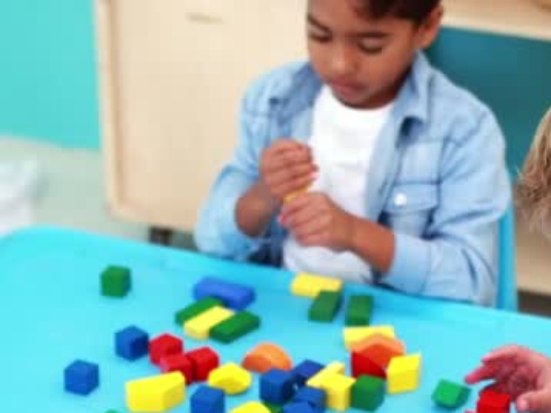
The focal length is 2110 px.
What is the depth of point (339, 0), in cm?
212.7
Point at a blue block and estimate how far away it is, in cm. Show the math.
Location: (225, 293)
Edges: (196, 285), (254, 298)
Apparent size = sqrt((254 - 196)**2 + (298 - 285)**2) = 59 px
Real size ~ 5.9 cm
Distance = focal length * real size / apparent size = 2110 * 5.9 / 59 = 211.0 cm
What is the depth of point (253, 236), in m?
2.225
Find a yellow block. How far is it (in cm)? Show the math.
Location: (156, 393)
Edges: (126, 399), (183, 386)
Apparent size = sqrt((183 - 126)**2 + (399 - 386)**2) = 58 px
Real size ~ 5.2 cm
Distance = focal length * real size / apparent size = 2110 * 5.2 / 58 = 189.2 cm
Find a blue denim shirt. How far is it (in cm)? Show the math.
Location: (402, 181)
Edges: (236, 153), (507, 202)
Apparent size = sqrt((507 - 236)**2 + (202 - 153)**2) = 275 px
Real size ~ 29.1 cm
Distance = focal length * real size / apparent size = 2110 * 29.1 / 275 = 223.3 cm
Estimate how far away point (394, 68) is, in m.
2.196
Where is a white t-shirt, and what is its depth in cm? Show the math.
Location: (339, 179)
Edges: (327, 275), (348, 107)
Apparent size = sqrt((348 - 327)**2 + (275 - 107)**2) = 169 px
Real size ~ 18.2 cm
Distance = focal length * real size / apparent size = 2110 * 18.2 / 169 = 227.2 cm
